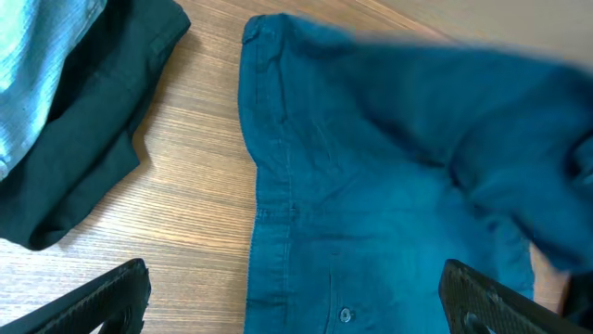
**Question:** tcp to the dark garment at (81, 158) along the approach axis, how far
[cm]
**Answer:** ~15.2cm.

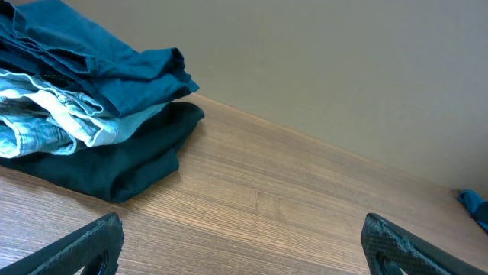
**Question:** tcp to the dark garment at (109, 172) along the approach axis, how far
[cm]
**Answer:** ~14.1cm.

